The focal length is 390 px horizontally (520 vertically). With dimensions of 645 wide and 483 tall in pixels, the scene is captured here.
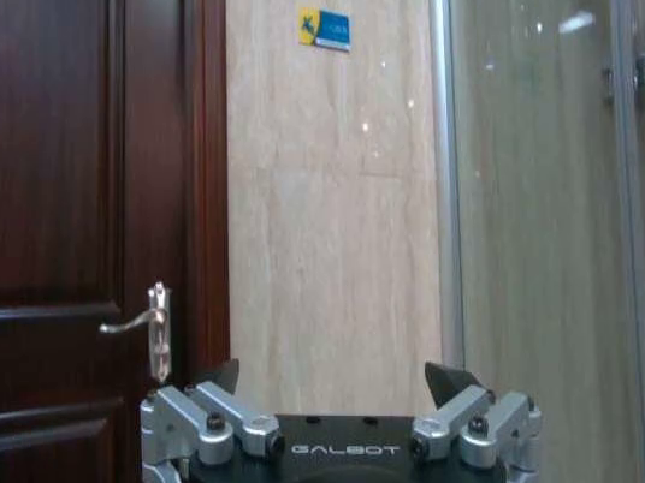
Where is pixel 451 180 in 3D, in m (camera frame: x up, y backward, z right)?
(0.107, -0.931, 0.304)

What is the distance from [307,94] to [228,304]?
0.374 m

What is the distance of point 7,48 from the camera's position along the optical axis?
2.366 feet

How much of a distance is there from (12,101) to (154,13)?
0.298 meters

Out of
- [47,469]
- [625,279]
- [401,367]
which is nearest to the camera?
[625,279]

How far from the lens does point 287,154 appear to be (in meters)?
0.817

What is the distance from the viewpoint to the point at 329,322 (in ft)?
2.718

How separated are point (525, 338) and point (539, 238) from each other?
14.8 centimetres

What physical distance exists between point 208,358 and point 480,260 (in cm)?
59.8

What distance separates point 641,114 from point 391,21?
0.520 m

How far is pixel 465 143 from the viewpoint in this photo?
0.923m

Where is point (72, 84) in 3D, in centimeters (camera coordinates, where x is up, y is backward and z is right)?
(23.3, -75.9, -49.5)

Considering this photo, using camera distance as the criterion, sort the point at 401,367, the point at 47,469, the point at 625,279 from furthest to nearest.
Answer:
1. the point at 401,367
2. the point at 47,469
3. the point at 625,279

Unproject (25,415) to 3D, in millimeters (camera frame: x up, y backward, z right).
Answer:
(-240, -700, -546)

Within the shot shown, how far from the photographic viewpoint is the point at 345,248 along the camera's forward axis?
854mm

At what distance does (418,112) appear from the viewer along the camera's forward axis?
3.110ft

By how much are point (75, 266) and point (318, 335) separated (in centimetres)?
48.9

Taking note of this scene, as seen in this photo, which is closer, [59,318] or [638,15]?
[638,15]

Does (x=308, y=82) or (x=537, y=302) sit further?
(x=308, y=82)

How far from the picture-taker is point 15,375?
2.289 ft

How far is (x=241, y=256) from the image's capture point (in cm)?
76.8

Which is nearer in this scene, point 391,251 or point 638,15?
point 638,15

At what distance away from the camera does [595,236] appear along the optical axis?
66.6 cm
